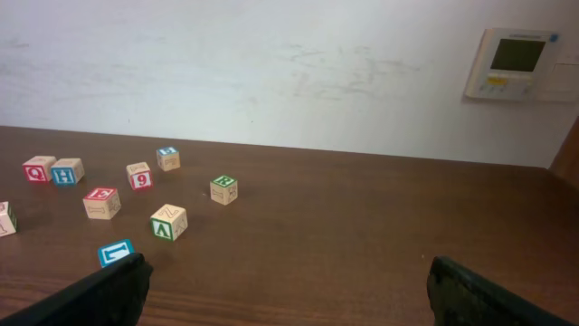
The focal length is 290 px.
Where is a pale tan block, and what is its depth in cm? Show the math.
Pixel: (223, 186)
Edge pixels: (210, 190), (238, 190)
Size in pixels = 238 - 210 = 28 px
True size: about 4.1 cm
Depth = focal length * true size / size in pixels = 290 * 4.1 / 28 = 42.5 cm
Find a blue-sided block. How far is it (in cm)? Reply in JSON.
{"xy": [113, 252], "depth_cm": 29.8}
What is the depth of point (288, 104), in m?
0.597
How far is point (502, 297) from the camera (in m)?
0.066
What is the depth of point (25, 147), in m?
0.559
